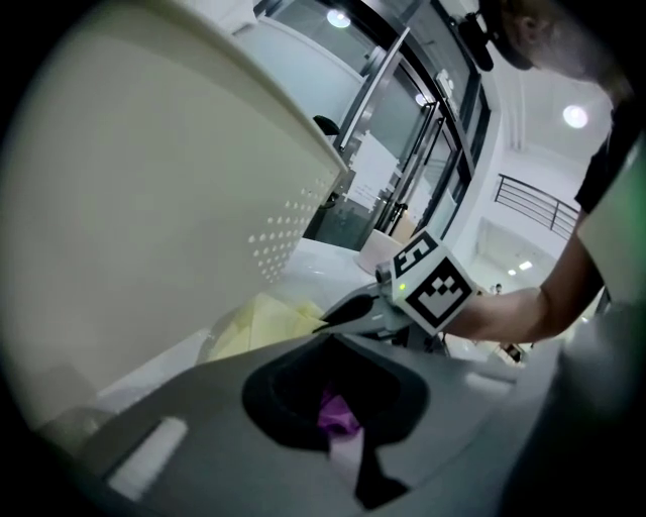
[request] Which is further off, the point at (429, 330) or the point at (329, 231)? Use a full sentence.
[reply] Between the point at (429, 330) and the point at (329, 231), the object deeper in the scene is the point at (329, 231).
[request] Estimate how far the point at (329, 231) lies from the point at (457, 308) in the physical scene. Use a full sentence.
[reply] The real-world distance between the point at (457, 308) and the point at (329, 231) is approximately 122.6 cm.
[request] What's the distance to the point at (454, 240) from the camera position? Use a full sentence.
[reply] Seen from the camera, the point at (454, 240) lies at a depth of 234.5 cm.
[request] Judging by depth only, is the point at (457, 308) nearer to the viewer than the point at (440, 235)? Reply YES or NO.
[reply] YES
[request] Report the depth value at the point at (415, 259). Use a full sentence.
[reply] From where the picture was taken, the point at (415, 259) is about 13.9 cm away.
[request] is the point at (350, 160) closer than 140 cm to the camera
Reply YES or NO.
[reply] YES
